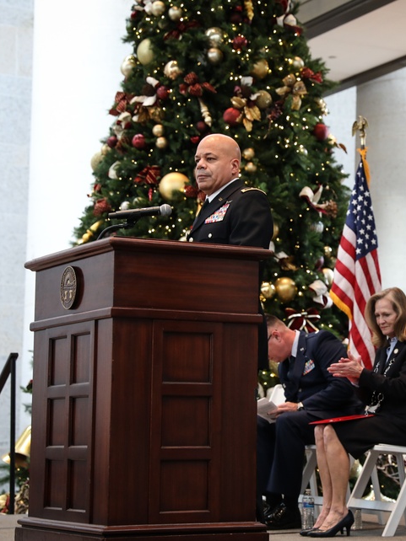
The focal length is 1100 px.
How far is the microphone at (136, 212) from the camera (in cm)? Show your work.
Opposite edges: (108, 215), (172, 209)
Actual span parallel to the image plane ≈ 20.2 cm
Apparent span = √((172 − 108)² + (215 − 209)²) = 64 px
Distance = focal length × actual span / apparent span = 1100 × 20.2 / 64 = 347.2 cm
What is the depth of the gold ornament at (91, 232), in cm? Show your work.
Opposite edges: (101, 219), (79, 244)
Actual span parallel to the image plane ≈ 20.9 cm
Apparent span = √((101 − 79)² + (244 − 219)²) = 33 px
Distance = focal length × actual span / apparent span = 1100 × 20.9 / 33 = 696.7 cm
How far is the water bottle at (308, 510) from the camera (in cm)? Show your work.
Opposite edges: (306, 493), (306, 532)
Actual span parallel to the image plane ≈ 19.5 cm
Apparent span = 532 − 493 = 39 px
Distance = focal length × actual span / apparent span = 1100 × 19.5 / 39 = 550.0 cm
